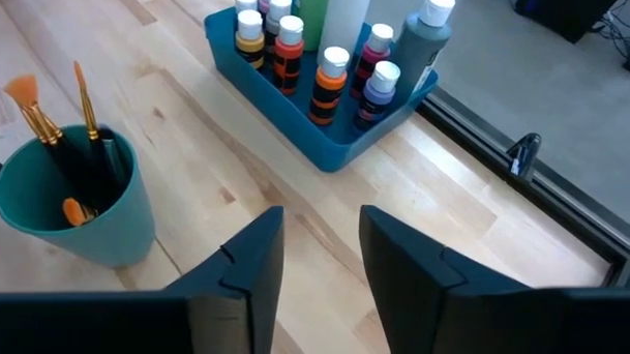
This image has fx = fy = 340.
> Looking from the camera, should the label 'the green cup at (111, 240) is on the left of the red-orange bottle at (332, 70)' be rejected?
no
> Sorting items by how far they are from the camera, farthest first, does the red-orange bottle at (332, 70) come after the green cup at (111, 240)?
no
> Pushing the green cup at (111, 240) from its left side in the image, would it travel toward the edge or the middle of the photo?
the middle
